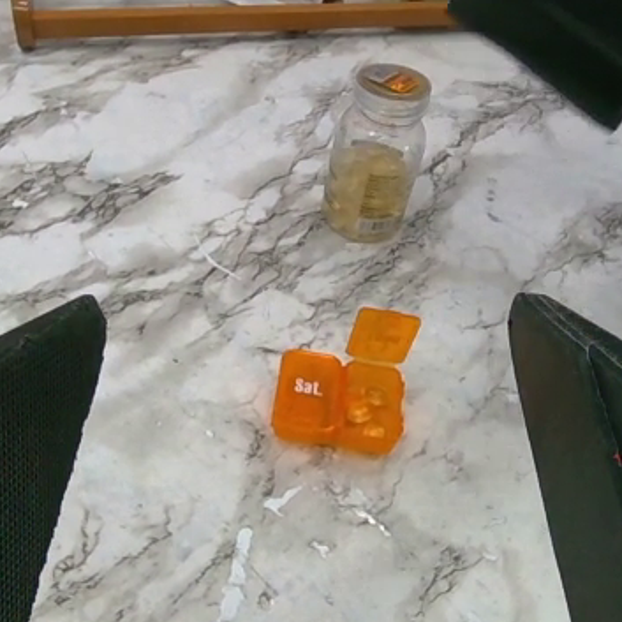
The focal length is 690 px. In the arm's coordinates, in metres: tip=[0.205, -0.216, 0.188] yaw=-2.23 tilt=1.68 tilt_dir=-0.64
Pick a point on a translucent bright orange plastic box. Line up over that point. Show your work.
Translucent bright orange plastic box: pixel (332, 404)
Going straight down, the gripper lands at: (252, 590)
Offset right in the picture ≈ 0.028 m
Offset up in the picture ≈ 0.071 m
Picture right, in the arm's axes = (cos(yaw), sin(yaw)) = (cos(-2.23), sin(-2.23)) = (-0.612, -0.790)
Picture up, in the arm's axes = (-sin(yaw), cos(yaw)) = (0.790, -0.612)
Move = offset right × picture right + offset up × picture up = 0.028 × (-0.612, -0.790) + 0.071 × (0.790, -0.612) = (0.039, -0.066) m
New position = tip + move = (0.205, -0.216) + (0.039, -0.066) = (0.244, -0.282) m
Length of the move = √(0.039² + (-0.066)²) = 0.077 m
Lined up already (within 0.02 m)? 0.077 ≥ 0.02, so no
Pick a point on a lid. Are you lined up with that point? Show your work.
Lid: pixel (383, 333)
Going straight down, the gripper lands at: (252, 590)
Offset right in the picture ≈ 0.048 m
Offset up in the picture ≈ 0.094 m
Picture right, in the arm's axes = (cos(yaw), sin(yaw)) = (cos(-2.23), sin(-2.23)) = (-0.612, -0.790)
Picture up, in the arm's axes = (-sin(yaw), cos(yaw)) = (0.790, -0.612)
Move = offset right × picture right + offset up × picture up = 0.048 × (-0.612, -0.790) + 0.094 × (0.790, -0.612) = (0.045, -0.095) m
New position = tip + move = (0.205, -0.216) + (0.045, -0.095) = (0.250, -0.311) m
Length of the move = √(0.045² + (-0.095)²) = 0.105 m
Lined up (within 0.02 m)? 0.105 ≥ 0.02, so no
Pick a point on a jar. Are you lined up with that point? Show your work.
Jar: pixel (379, 134)
Going straight down, the gripper lands at: (252, 590)
Offset right in the picture ≈ 0.045 m
Offset up in the picture ≈ 0.195 m
Picture right, in the arm's axes = (cos(yaw), sin(yaw)) = (cos(-2.23), sin(-2.23)) = (-0.612, -0.790)
Picture up, in the arm's axes = (-sin(yaw), cos(yaw)) = (0.790, -0.612)
Move = offset right × picture right + offset up × picture up = 0.045 × (-0.612, -0.790) + 0.195 × (0.790, -0.612) = (0.127, -0.155) m
New position = tip + move = (0.205, -0.216) + (0.127, -0.155) = (0.332, -0.371) m
Length of the move = √(0.127² + (-0.155)²) = 0.200 m
Lined up (within 0.02 m)? 0.200 ≥ 0.02, so no
